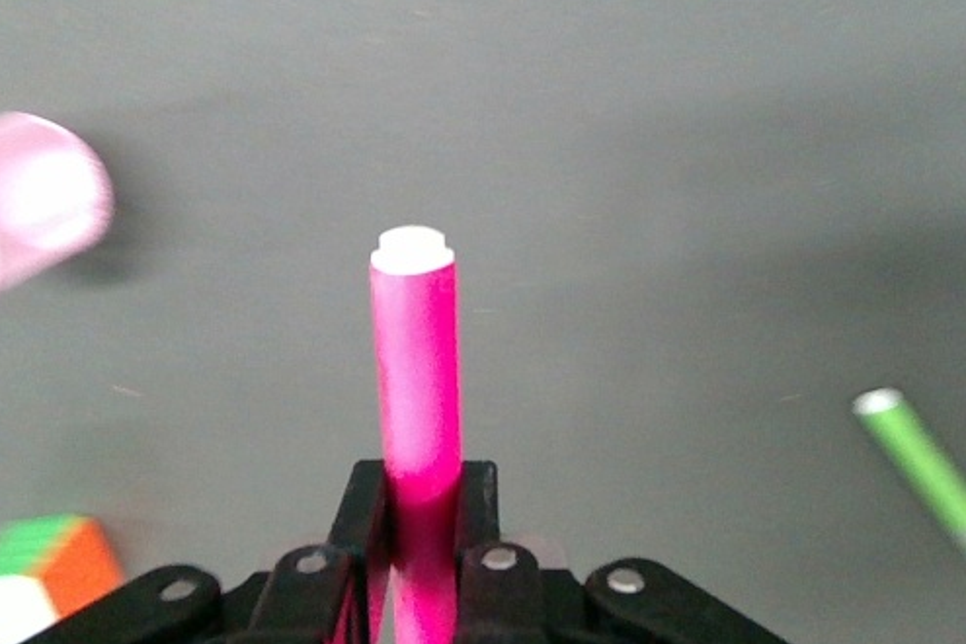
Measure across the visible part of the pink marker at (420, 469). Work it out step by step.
Real span ≈ 1.3 cm
Opposite edges: (387, 470), (459, 468)
Span in the image = √((459 − 387)² + (470 − 468)²) = 72 px
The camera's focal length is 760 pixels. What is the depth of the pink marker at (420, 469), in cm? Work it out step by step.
Depth = focal length × real span ÷ span in the image = 760 × 1.3 ÷ 72 = 13.7 cm
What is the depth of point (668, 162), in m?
0.382
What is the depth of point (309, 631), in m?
0.096
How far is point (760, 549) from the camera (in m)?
0.451
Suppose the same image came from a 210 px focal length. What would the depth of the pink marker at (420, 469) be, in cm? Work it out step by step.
Depth = focal length × real span ÷ span in the image = 210 × 1.3 ÷ 72 = 3.8 cm
